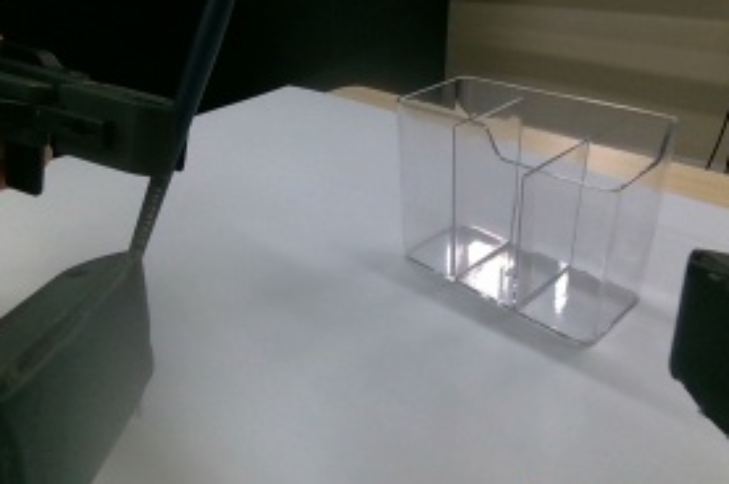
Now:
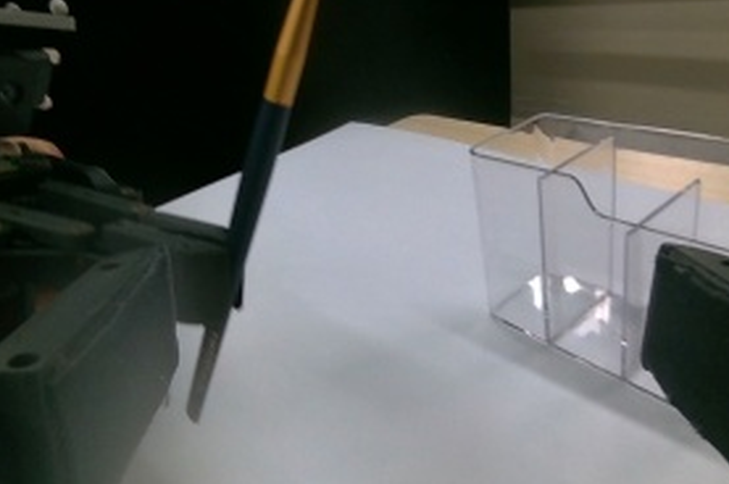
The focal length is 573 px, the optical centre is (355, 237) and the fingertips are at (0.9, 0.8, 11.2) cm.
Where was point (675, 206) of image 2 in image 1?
[566, 161]
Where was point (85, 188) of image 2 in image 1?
[35, 66]
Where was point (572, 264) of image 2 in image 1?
[478, 215]
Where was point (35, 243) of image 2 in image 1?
out of view
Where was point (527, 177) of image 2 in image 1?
[444, 128]
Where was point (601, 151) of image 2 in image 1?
[511, 116]
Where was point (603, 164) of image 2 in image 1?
[513, 134]
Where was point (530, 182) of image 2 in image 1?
[446, 133]
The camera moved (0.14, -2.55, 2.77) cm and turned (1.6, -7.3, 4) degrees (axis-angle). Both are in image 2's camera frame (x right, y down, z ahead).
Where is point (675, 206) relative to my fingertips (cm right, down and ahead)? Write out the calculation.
Same point in image 1: (566, 161)
Lens distortion: small
Without the rotation = (566, 161) rotated by (-1.6, 7.3, -4) degrees = (647, 155)
Disparity in y = 155 - 206 = -51 px
Pixels from centre = 155 - 237 = -82 px
Depth = (focal length · move down - pixels from centre · move ahead) / disparity = (573 · (-2.55) - (-82) · 2.77) / (-51) = (-1461.15 - (-227.14)) / (-51) = -1234.01 / (-51) = 24.2 cm
Right of the camera = (x - centre x) · depth / focal length = (675 - 355) · 24.2 / 573 = 13.5 cm
Down from the camera = (y - centre y) · depth / focal length = (206 - 237) · 24.2 / 573 = -1.3 cm
Offset = (right, down, depth) - fingertips = (13.5, -1.3, 24.2) - (0.9, 0.8, 11.2) = (12.6, -2.1, 13.0) cm
Would closing now pinch that exact spot? no
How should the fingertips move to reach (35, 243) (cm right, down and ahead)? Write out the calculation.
Same point in image 1: out of view, so can't triangulate
Depth by eye ≈ 16.3 cm
Right of the camera = (x - centre x) · depth / focal length = (35 - 355) · 16.3 / 573 = -9.1 cm
Down from the camera = (y - centre y) · depth / focal length = (243 - 237) · 16.3 / 573 = 0.2 cm
Offset = (right, down, depth) - fingertips = (-9.1, 0.2, 16.3) - (0.9, 0.8, 11.2) = (-10.0, -0.6, 5.1) cm
Would closing now pinch that exact spot? no
